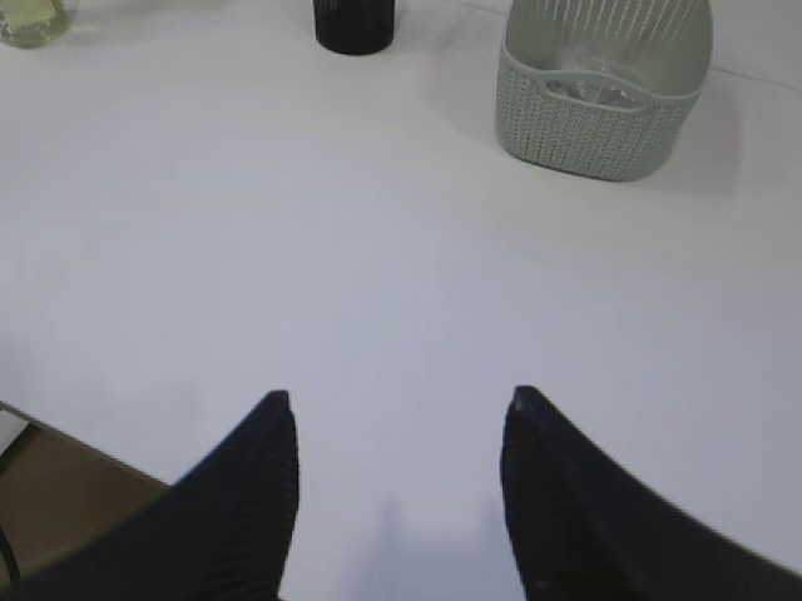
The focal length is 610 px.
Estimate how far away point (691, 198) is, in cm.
49.2
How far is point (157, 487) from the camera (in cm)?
33.9
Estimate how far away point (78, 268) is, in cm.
42.1
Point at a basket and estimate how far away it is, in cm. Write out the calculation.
Location: (608, 80)
Edge pixels: (498, 90), (699, 90)
Apparent size = 699 - 498 = 201 px
Actual size ≈ 14.4 cm
Depth = focal length · actual size / apparent size = 610 · 14.4 / 201 = 43.7 cm
